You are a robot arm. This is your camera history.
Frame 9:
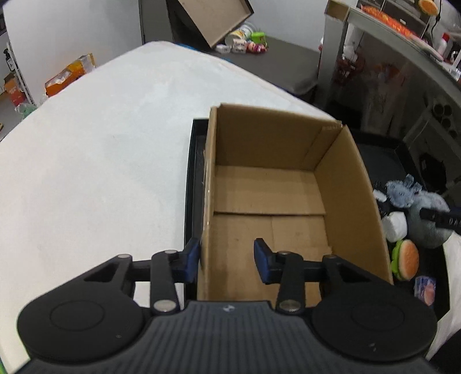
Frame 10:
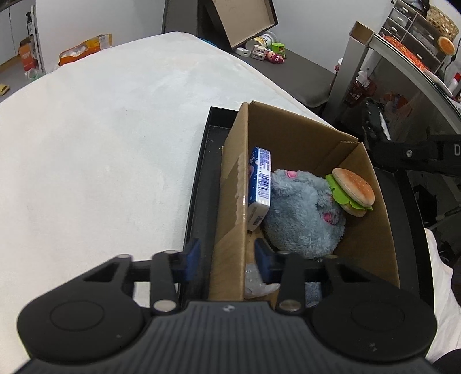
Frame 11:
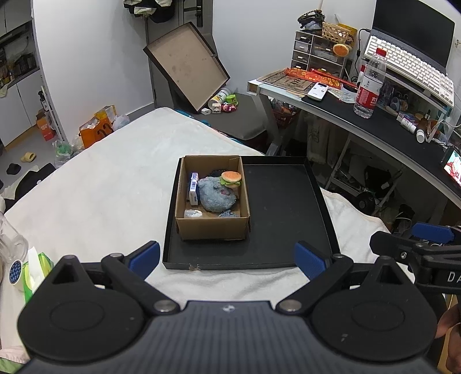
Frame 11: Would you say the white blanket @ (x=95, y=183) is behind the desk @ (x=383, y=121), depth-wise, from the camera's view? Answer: yes
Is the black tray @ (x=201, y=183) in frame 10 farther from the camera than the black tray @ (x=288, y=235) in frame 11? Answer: no
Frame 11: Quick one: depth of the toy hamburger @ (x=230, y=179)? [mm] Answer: 498 millimeters
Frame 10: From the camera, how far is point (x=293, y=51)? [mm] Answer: 754 millimeters
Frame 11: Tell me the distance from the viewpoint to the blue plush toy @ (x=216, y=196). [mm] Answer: 506 millimeters
